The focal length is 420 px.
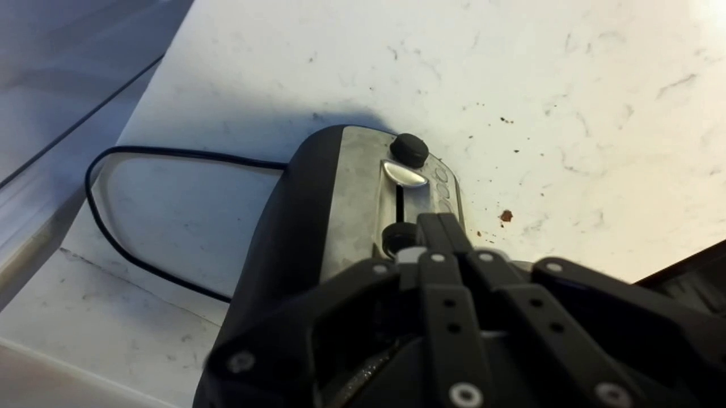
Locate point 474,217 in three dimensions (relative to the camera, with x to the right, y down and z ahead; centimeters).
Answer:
(10.5, 1.1, 40.0)

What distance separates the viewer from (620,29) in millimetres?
287

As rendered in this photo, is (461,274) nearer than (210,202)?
Yes

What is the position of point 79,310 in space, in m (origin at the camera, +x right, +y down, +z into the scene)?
(-0.304, 0.112, 0.443)

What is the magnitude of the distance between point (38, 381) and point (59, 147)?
1.013 feet

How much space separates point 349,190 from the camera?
26.5 centimetres

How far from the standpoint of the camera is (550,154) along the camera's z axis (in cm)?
35.2

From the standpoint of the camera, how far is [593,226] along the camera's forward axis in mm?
397

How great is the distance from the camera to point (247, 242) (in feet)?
1.442

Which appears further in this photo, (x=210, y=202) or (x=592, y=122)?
(x=210, y=202)

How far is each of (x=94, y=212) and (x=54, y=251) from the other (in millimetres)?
109

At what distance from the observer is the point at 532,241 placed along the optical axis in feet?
1.358

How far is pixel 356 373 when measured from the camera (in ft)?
0.370

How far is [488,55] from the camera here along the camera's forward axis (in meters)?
0.303

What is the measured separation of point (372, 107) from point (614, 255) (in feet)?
0.950

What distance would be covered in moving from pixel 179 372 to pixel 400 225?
0.375m

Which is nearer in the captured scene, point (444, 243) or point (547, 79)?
point (444, 243)

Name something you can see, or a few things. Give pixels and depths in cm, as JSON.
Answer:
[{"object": "lever", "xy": [399, 237], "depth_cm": 23.3}]
